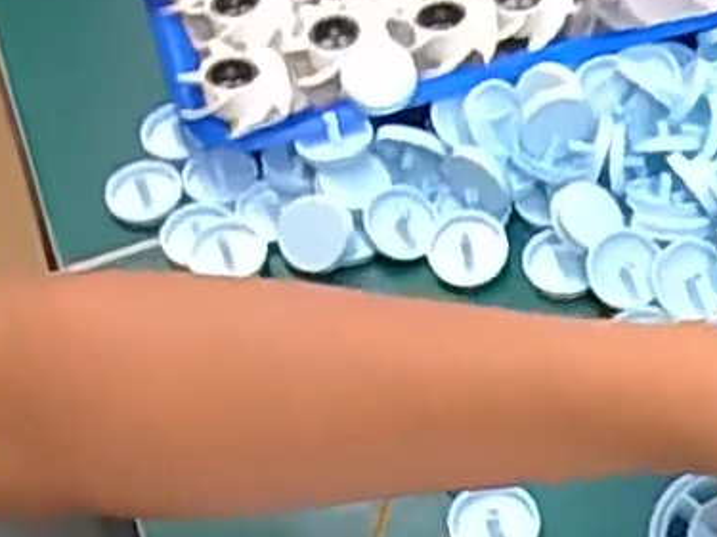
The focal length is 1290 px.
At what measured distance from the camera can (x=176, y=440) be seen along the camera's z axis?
35.8 cm

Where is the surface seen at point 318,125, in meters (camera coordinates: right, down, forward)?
(-0.016, -0.059, 0.534)

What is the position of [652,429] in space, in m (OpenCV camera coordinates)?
(0.075, 0.041, 0.321)

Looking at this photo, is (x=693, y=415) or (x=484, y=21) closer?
(x=693, y=415)

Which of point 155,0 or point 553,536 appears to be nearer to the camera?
point 553,536

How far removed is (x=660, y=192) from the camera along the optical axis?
0.506 meters

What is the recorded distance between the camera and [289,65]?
555 mm

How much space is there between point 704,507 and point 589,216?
0.471ft

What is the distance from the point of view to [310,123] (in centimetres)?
53.4

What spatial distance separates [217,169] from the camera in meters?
0.542

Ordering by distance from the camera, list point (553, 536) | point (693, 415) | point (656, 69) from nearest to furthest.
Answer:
point (693, 415)
point (553, 536)
point (656, 69)

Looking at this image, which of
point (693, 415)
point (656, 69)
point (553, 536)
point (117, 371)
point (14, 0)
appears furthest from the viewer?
point (14, 0)

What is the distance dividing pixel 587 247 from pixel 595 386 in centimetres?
17.8

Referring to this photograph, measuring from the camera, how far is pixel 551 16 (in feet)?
1.806

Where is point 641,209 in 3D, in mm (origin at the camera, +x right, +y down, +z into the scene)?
(113, -24, 507)

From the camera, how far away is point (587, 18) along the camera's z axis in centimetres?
55.5

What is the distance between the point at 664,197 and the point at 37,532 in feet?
2.916

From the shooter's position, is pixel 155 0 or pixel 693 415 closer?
pixel 693 415

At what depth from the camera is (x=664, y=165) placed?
0.507 meters

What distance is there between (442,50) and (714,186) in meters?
0.127

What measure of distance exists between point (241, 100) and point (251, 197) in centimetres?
4.0

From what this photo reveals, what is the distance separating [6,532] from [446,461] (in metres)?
0.972

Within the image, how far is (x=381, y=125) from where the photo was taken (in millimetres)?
529
